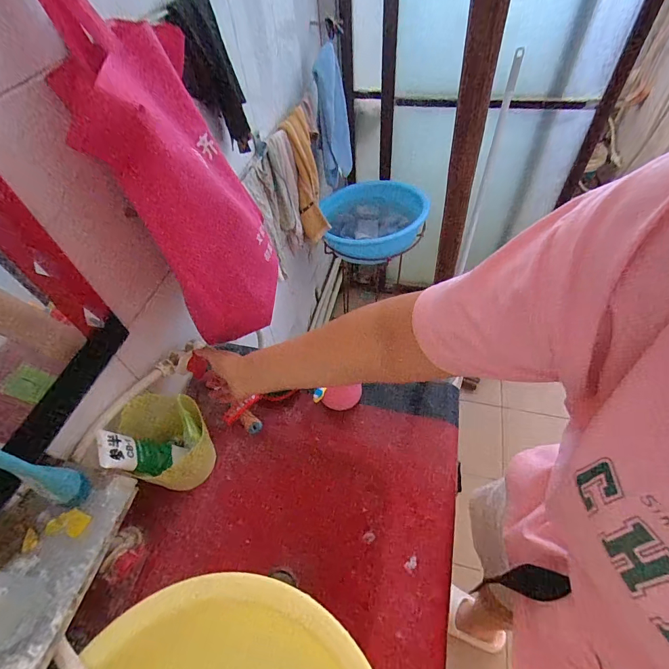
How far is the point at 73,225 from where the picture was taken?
523mm

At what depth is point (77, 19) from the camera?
0.357 m

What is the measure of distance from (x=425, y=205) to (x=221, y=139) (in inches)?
29.24

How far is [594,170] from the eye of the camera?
205.5cm

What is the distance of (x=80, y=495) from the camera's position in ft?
1.430

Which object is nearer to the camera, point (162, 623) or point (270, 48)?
point (162, 623)

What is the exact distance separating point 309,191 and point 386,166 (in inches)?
13.73

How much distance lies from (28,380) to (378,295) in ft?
4.728

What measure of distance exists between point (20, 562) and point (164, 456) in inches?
7.36

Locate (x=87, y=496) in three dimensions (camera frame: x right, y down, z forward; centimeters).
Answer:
(-28.7, 18.8, 43.9)

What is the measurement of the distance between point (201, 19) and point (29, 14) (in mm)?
257

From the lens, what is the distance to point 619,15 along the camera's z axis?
1032mm

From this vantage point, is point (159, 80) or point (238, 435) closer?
point (159, 80)

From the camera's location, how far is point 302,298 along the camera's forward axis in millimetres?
1503

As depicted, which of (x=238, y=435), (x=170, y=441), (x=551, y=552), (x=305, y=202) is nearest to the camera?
(x=551, y=552)

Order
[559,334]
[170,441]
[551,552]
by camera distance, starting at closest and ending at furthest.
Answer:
[559,334], [551,552], [170,441]

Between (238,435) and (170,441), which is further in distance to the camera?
(238,435)

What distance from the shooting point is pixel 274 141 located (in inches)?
34.70

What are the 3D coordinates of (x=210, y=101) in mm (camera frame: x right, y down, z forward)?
(-214, -402, 655)

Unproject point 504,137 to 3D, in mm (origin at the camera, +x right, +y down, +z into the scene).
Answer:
(514, -593, 1143)

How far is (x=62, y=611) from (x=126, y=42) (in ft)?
1.870

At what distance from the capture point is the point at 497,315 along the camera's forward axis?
0.263m

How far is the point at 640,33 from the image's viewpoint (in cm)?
111.4
